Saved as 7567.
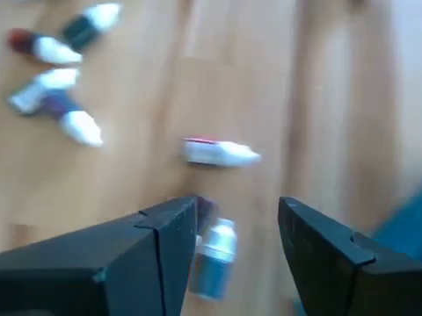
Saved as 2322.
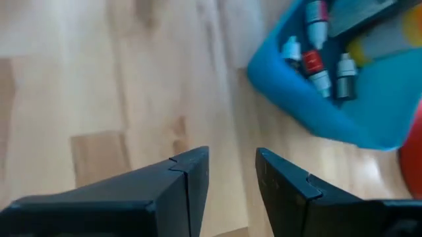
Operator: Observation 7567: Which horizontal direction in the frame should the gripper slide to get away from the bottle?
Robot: right
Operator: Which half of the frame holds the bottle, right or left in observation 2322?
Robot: right
